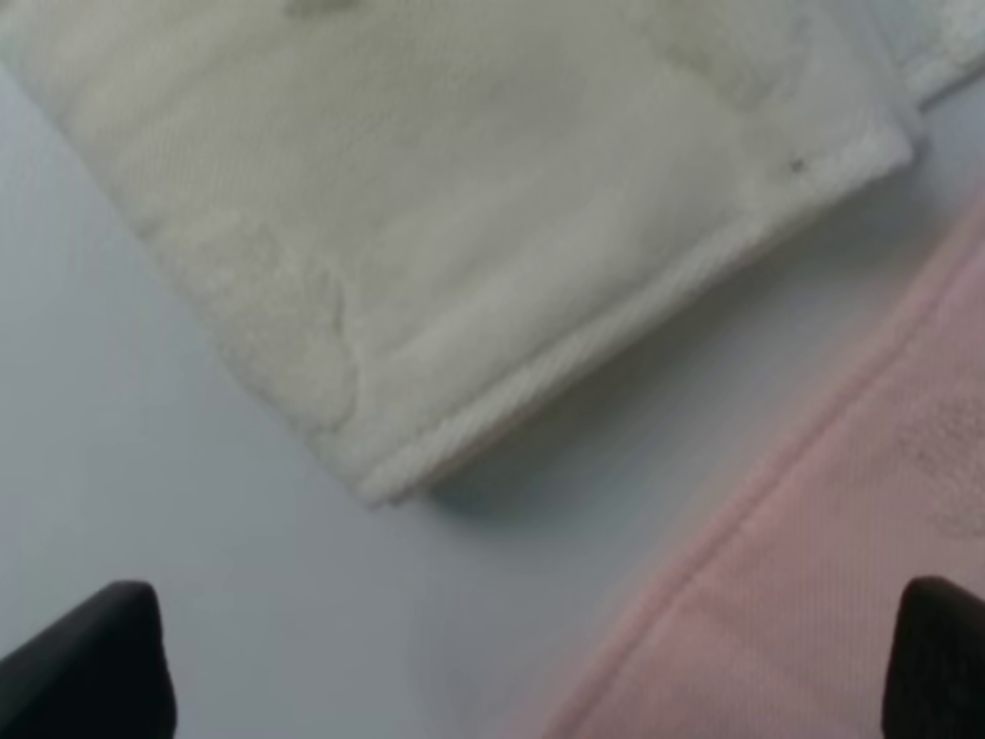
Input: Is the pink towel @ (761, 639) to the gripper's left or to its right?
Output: right
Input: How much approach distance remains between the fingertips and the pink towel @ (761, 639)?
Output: around 35 millimetres
